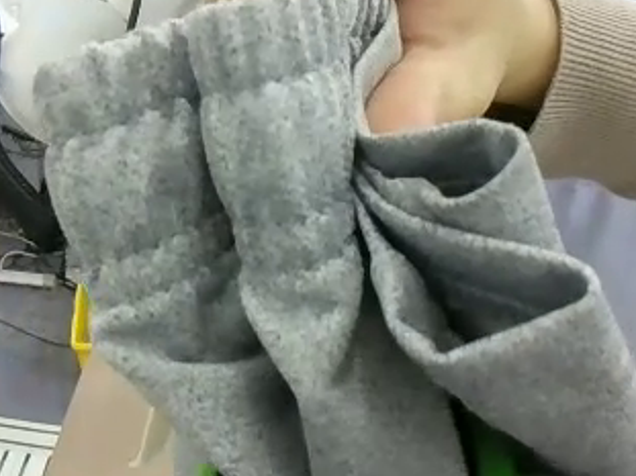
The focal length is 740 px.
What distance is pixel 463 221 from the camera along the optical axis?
10.7 centimetres

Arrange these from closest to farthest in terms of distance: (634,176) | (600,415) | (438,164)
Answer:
(600,415), (438,164), (634,176)

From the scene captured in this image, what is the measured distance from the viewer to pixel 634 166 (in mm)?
262

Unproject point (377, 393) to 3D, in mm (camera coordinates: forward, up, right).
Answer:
(106, -23, 8)

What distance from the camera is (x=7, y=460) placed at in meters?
0.843

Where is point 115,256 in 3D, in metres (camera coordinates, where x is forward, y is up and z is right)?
(0.105, -0.003, -0.029)

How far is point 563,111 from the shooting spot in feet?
0.771

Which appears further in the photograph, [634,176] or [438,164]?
[634,176]

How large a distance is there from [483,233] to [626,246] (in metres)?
3.680

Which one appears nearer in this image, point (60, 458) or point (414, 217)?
point (414, 217)

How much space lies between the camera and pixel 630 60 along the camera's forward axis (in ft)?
0.768

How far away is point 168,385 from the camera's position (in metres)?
0.105

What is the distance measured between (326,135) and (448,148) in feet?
0.075

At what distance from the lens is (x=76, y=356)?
2.205 meters

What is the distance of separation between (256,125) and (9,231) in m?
2.720

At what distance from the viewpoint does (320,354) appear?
102 mm

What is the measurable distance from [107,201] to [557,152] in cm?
18.8

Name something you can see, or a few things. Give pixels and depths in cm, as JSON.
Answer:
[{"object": "pants", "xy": [330, 325], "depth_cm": 10.3}]
